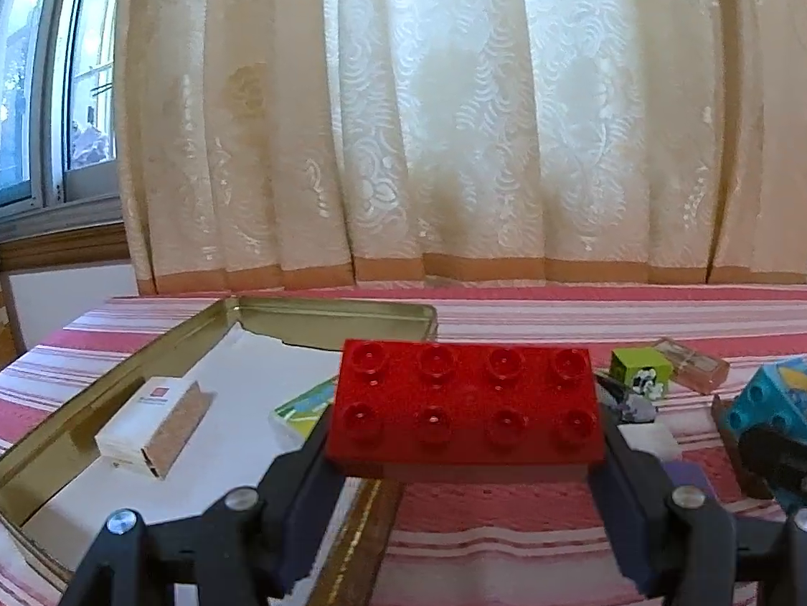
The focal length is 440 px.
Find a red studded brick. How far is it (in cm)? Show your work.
Position in the image: (465, 416)
Edges: (331, 408), (599, 417)
Size in the image = √((599 − 331)² + (417 − 408)²) = 268 px
Real size ≈ 6.1 cm
Distance from the camera = focal length × real size / size in the image = 440 × 6.1 / 268 = 10.0 cm
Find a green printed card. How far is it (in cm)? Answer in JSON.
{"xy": [301, 416], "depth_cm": 22.5}
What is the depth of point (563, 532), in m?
0.189
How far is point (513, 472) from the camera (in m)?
0.092
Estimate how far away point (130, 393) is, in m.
0.228
